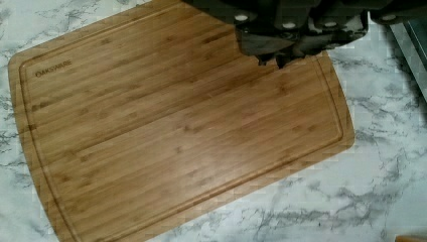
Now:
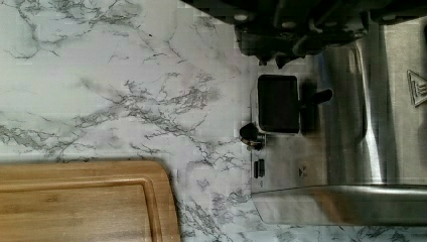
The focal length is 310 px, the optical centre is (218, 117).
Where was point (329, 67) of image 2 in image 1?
out of view
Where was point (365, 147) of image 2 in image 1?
out of view
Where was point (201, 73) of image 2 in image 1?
out of view
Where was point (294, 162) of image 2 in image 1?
out of view
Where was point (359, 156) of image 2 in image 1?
out of view
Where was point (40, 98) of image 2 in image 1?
out of view
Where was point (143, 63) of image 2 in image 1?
out of view
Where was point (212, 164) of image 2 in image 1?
out of view
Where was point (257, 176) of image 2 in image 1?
out of view
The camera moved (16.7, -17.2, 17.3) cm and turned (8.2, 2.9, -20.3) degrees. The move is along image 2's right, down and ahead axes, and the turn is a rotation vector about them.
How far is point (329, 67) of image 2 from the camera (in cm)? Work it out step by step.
Same point in image 1: out of view, so can't triangulate
Estimated depth ≈ 19.0 cm
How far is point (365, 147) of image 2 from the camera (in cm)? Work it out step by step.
Same point in image 1: out of view, so can't triangulate
Estimated depth ≈ 17.3 cm
